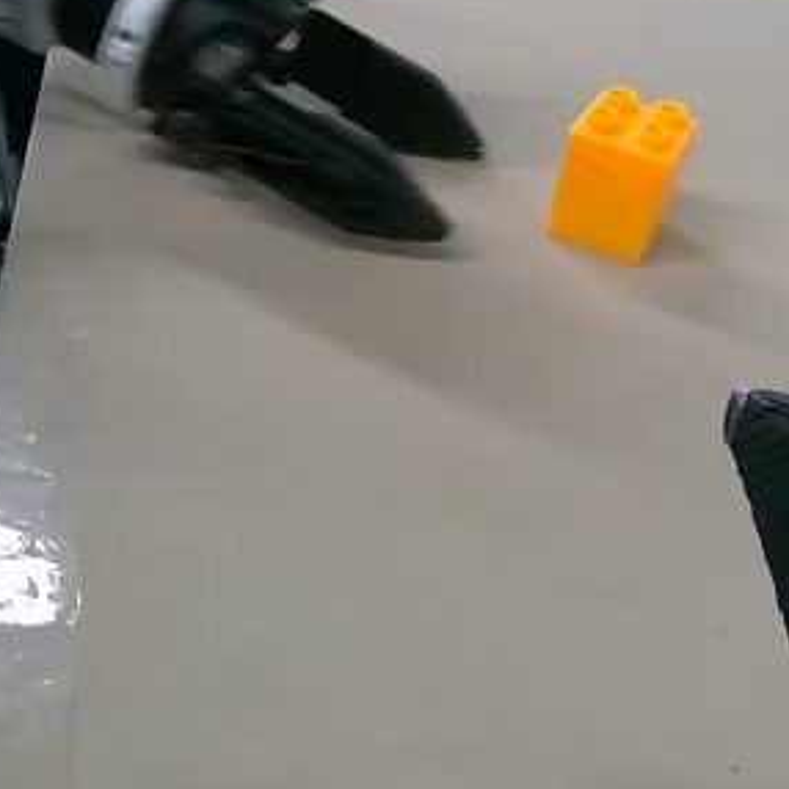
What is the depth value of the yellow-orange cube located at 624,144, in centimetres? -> It's about 30.7 cm away.
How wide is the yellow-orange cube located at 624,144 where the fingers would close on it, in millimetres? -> About 31 mm across.
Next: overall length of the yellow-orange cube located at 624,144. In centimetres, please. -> Roughly 4.5 cm.
